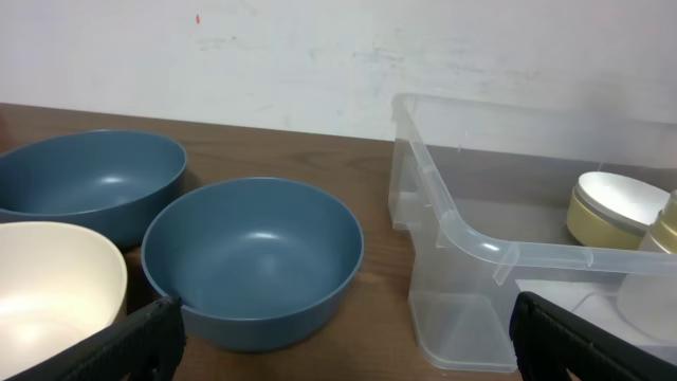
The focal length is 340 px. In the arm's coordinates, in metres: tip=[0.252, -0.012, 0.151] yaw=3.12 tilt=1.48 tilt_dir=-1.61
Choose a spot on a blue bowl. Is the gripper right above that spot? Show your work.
Blue bowl: at (252, 249)
Going straight down, the gripper lands: below the image
Offset right in the image ≈ -0.066 m
Offset up in the image ≈ 0.198 m
Image right, in the arm's axes = (cos(yaw), sin(yaw)) = (cos(3.12), sin(3.12)) = (-1.000, 0.022)
Image up, in the arm's axes = (-sin(yaw), cos(yaw)) = (-0.022, -1.000)
Move = offset right × image right + offset up × image up = -0.066 × (-1.000, 0.022) + 0.198 × (-0.022, -1.000) = (0.062, -0.199) m
Target = tip + move = (0.252, -0.012) + (0.062, -0.199) = (0.314, -0.211) m
Distance to move = √(0.062² + (-0.199)²) = 0.208 m
Lined up (within 0.02 m)? 0.208 ≥ 0.02, so no
